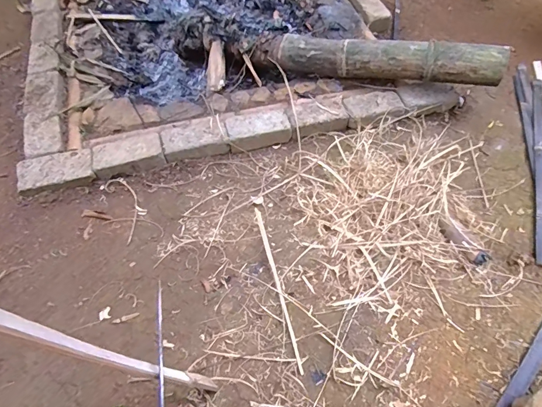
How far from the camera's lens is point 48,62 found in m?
1.417

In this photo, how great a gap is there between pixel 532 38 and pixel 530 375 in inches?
58.10

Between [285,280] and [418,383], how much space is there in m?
0.398

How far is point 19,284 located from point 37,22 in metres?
1.152

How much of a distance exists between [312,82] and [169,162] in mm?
614

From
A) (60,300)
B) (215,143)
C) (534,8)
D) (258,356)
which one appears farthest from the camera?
(534,8)

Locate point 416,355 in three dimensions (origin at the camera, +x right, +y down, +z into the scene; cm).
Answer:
(34.9, 36.5, 86.6)

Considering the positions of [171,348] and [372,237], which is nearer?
[171,348]

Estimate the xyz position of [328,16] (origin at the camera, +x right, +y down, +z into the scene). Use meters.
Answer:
(0.256, -0.821, 1.620)

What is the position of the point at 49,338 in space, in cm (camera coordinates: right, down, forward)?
(-21.8, 13.4, 36.9)

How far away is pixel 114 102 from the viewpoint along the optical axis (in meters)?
1.314

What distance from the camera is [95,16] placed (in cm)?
156.2

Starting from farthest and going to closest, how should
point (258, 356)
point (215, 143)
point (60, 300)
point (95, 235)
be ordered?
1. point (215, 143)
2. point (95, 235)
3. point (60, 300)
4. point (258, 356)

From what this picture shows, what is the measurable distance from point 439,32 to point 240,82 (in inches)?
37.44

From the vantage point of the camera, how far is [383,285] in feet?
3.152

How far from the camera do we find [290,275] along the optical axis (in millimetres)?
996

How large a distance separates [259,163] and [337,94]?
0.395 meters

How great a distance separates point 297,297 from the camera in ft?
3.161

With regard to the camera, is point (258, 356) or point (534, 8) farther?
point (534, 8)

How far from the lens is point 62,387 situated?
849 mm

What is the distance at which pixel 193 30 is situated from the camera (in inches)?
57.84

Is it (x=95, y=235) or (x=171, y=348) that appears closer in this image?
(x=171, y=348)

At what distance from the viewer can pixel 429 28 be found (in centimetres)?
166.0
